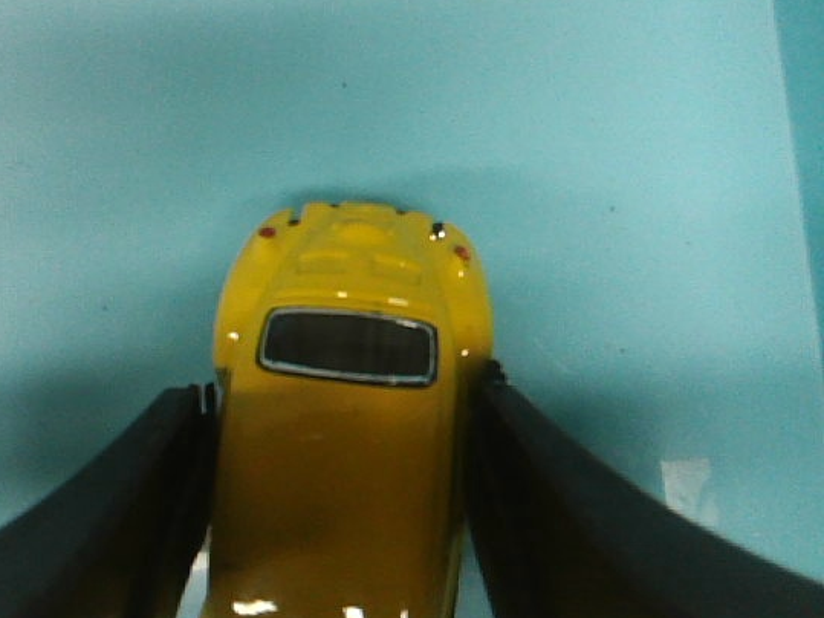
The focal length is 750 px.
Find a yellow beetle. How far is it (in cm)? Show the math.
Pixel: (353, 341)
Edge pixels: (223, 429), (461, 446)
Span in the image = √((461 - 223)² + (446 - 429)²) = 239 px
True span ≈ 3.7 cm
Depth = focal length × true span / span in the image = 750 × 3.7 / 239 = 11.6 cm
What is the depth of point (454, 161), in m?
0.163
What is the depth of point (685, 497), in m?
0.159
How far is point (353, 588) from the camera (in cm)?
10.5
